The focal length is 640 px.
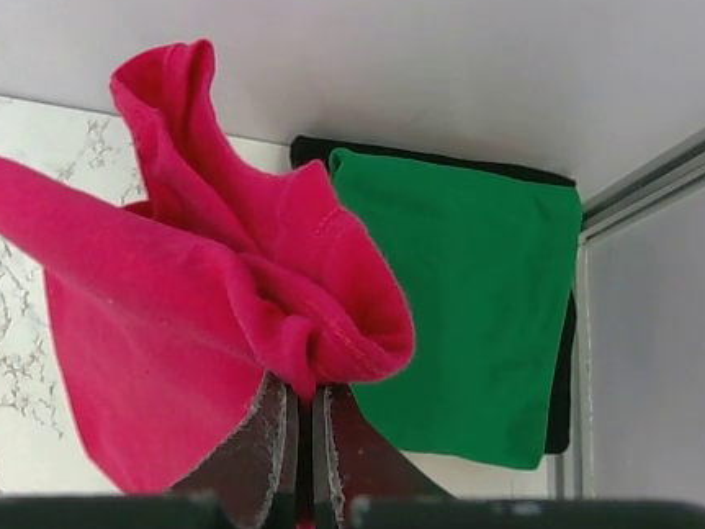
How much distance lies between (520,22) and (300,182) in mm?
301

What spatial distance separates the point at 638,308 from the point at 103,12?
485 mm

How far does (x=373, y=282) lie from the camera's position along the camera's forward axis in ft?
0.456

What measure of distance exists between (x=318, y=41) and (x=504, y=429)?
30.3 centimetres

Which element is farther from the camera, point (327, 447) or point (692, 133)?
point (692, 133)

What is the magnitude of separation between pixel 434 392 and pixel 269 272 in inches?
12.86

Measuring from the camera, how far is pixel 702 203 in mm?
519

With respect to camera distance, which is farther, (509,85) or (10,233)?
(509,85)

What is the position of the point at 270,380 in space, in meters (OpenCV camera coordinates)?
(-0.017, 0.024, 0.131)

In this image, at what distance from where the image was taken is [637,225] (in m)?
0.589

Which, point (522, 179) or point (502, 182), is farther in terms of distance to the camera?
point (522, 179)

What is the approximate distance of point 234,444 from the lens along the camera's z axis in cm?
9.5

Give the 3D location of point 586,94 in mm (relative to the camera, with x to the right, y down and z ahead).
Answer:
(163, -119, 462)

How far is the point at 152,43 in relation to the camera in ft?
1.420

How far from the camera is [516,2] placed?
0.380 m

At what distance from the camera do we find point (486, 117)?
1.635 ft

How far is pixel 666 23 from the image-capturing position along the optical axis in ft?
1.280

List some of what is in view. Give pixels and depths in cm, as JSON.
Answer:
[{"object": "red cloth", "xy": [205, 307], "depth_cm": 15.4}, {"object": "folded green t-shirt", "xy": [458, 307], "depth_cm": 46.6}]
